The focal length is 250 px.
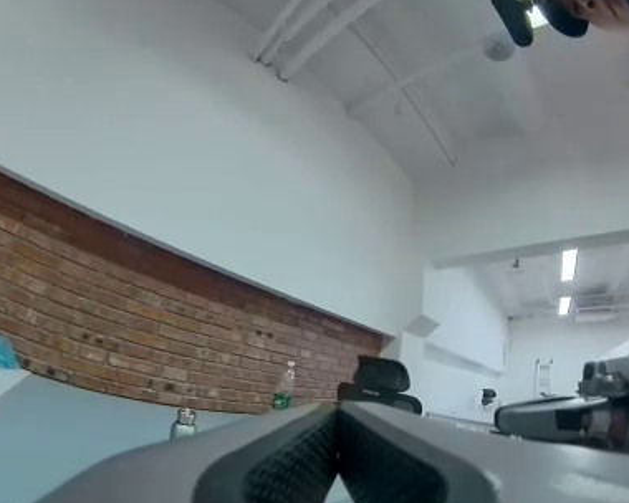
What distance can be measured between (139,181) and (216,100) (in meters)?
0.594

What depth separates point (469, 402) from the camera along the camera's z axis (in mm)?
2928

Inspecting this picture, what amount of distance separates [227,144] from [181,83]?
393 millimetres

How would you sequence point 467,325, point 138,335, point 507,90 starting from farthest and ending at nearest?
point 467,325 → point 507,90 → point 138,335

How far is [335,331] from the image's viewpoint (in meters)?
1.577

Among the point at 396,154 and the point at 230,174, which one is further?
the point at 396,154

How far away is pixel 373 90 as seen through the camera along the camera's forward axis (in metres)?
1.757

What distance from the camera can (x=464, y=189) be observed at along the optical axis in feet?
6.507

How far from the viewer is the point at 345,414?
9.0 centimetres

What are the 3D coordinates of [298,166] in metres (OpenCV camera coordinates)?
(-0.095, -0.503, 1.472)

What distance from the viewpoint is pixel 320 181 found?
1.570m

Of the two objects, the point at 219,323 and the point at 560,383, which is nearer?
the point at 219,323

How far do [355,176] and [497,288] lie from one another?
360.4 cm

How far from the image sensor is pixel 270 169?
1332mm

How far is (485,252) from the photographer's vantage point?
1645mm

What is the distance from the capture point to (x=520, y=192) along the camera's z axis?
156.7 cm

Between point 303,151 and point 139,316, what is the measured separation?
1.243m

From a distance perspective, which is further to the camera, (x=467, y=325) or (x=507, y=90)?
(x=467, y=325)

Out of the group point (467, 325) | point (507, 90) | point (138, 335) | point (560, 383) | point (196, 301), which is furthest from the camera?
point (560, 383)

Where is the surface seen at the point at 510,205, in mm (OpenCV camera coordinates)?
(1471, -391, 1600)

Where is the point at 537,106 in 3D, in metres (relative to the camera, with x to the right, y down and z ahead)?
(1.731, -1.240, 1.477)

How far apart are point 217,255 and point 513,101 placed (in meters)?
2.374

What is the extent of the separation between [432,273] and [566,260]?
7.197 feet
